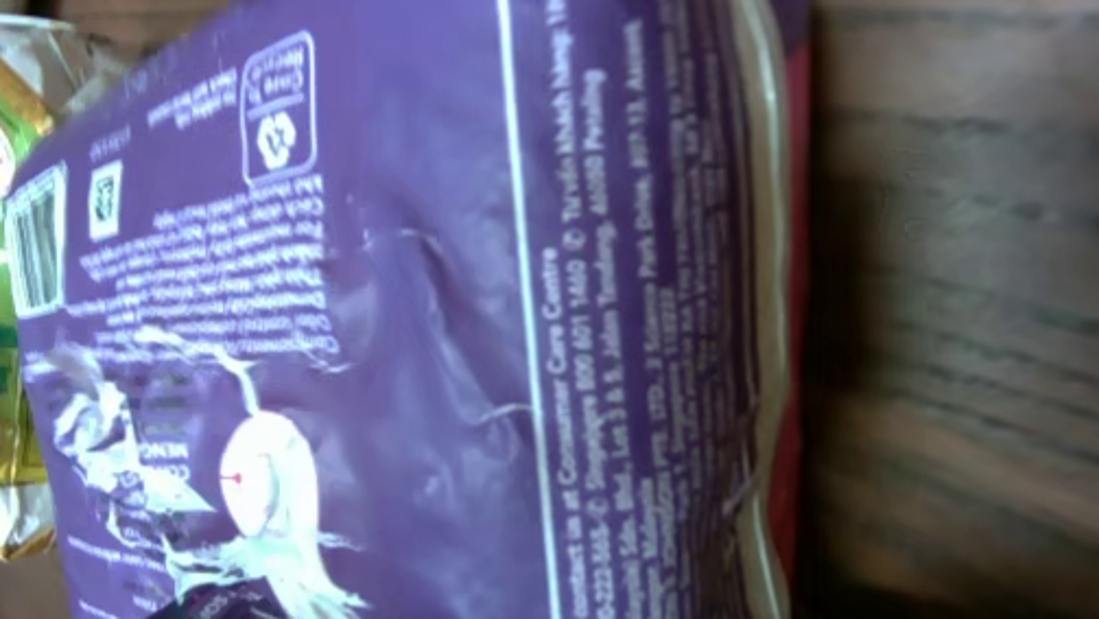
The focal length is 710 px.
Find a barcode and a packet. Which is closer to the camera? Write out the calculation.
Barcode: pixel (38, 202), depth ~ 11.8 cm
Packet: pixel (22, 71), depth ~ 14.1 cm
Depths: 11.8 < 14.1
Answer: barcode
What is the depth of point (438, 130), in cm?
6.5
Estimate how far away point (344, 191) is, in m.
0.073
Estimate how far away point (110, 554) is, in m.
0.115
